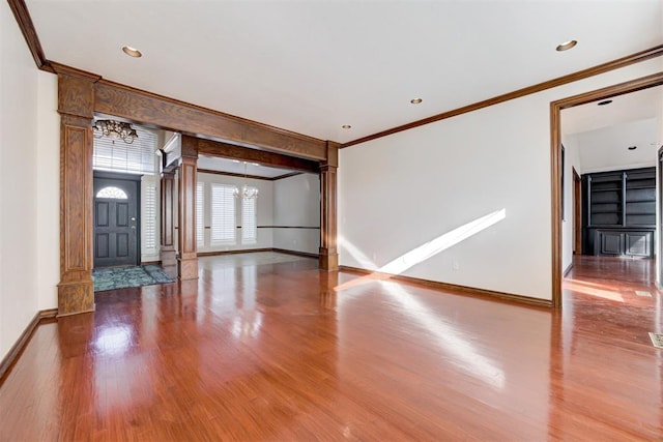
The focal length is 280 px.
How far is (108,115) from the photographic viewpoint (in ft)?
11.2

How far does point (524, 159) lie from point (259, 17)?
348cm

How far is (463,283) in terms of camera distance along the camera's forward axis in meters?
4.23

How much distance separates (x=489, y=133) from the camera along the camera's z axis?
3984mm

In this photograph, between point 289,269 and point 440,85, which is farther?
point 289,269

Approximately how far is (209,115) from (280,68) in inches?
67.0

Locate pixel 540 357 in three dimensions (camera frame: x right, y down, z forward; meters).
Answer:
(1.60, 1.05, 2.18)

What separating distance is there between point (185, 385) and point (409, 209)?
4.09 meters

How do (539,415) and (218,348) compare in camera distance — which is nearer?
(539,415)

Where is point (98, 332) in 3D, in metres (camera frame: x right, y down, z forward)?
(-2.21, 1.06, 2.69)

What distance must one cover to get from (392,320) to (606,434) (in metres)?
1.79

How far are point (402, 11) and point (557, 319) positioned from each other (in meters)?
3.38

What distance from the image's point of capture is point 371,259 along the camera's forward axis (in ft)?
18.5

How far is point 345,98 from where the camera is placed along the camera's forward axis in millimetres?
3914

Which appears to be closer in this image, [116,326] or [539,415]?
[539,415]

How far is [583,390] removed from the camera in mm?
1741

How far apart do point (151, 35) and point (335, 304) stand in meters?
3.38

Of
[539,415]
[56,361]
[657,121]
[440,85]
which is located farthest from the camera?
[657,121]

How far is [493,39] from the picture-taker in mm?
2633

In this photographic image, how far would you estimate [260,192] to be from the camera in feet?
33.1

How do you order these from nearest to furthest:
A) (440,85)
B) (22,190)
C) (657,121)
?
(22,190), (440,85), (657,121)

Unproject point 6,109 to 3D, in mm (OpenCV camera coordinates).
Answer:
(-2404, -828, 2098)

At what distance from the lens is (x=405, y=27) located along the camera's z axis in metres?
2.47
